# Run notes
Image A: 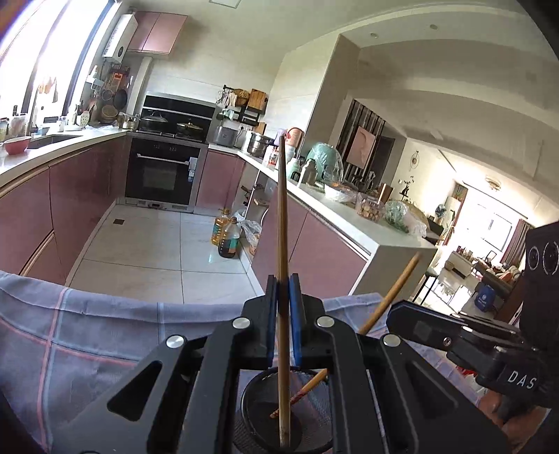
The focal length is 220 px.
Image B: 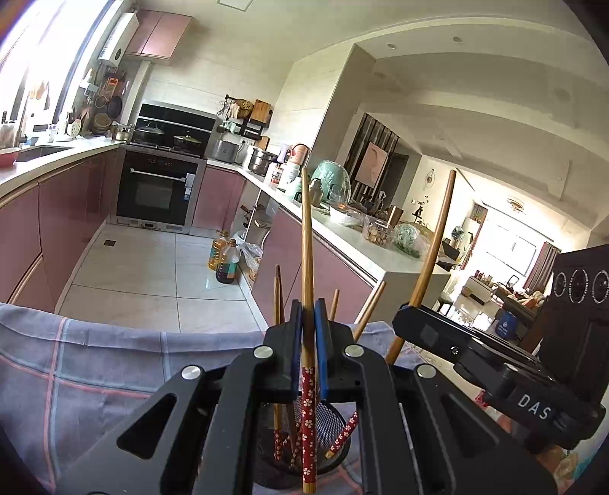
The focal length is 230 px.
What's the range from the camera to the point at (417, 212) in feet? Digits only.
14.1
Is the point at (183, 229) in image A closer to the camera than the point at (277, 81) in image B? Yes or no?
Yes.
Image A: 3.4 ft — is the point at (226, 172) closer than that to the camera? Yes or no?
No.
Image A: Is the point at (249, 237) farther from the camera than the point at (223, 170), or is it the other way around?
point at (223, 170)
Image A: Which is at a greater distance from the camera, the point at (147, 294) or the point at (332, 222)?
point at (147, 294)
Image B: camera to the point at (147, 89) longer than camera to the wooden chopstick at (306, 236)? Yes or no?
Yes.
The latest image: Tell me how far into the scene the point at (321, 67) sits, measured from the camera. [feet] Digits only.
5.7
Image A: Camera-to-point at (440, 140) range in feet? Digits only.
10.4
